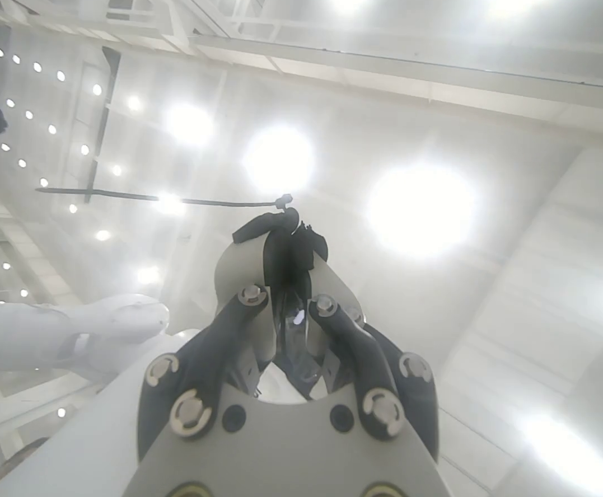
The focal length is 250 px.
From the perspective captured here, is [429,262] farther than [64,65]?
No

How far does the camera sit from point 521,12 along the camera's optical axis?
10.831ft

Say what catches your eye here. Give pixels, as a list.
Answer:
- zip tie (134,197)

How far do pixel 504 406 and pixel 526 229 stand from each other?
2.488 meters

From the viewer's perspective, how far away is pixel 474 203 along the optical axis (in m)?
3.926

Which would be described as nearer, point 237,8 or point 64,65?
point 237,8

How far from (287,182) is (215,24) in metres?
3.039

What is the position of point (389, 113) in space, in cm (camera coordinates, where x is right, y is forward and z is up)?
(144.1, 409.1, 222.9)

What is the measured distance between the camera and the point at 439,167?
401.6 centimetres

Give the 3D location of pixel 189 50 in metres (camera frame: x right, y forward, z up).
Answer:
(-2.139, 4.556, 3.769)

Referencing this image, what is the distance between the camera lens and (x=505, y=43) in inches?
134.05

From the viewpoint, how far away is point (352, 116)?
4.218 meters

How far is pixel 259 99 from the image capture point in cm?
448.5

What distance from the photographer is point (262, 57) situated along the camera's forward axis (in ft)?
13.889

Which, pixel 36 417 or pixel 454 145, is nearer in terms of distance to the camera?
pixel 454 145

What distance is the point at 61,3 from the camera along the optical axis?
426.3cm

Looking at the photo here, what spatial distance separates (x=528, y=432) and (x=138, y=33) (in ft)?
29.020

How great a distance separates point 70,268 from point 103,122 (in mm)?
3495
